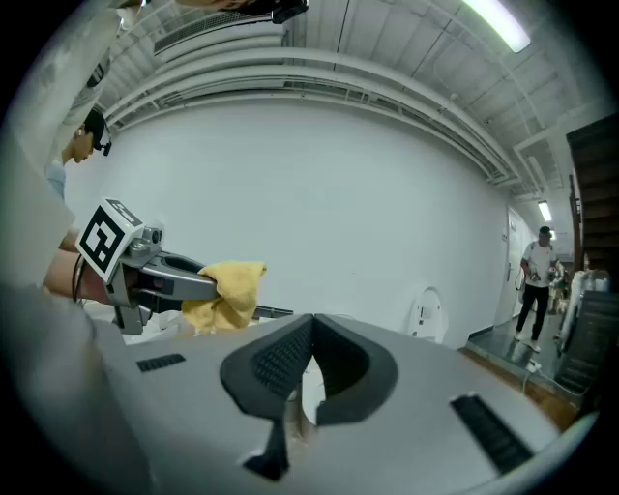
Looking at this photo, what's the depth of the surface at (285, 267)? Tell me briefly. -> Close to 40.1 inches.
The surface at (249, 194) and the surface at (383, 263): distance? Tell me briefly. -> About 45.2 inches.
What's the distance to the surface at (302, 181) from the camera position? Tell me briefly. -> The camera is 40.5 inches from the surface at (302, 181).
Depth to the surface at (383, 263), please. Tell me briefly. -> Estimated at 41.7 inches.
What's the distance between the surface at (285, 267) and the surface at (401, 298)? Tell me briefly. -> Approximately 38.4 inches.
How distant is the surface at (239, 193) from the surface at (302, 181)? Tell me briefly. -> About 19.1 inches.
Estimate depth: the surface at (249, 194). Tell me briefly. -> Around 39.6 inches.
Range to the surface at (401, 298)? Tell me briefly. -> Its depth is about 42.0 inches.
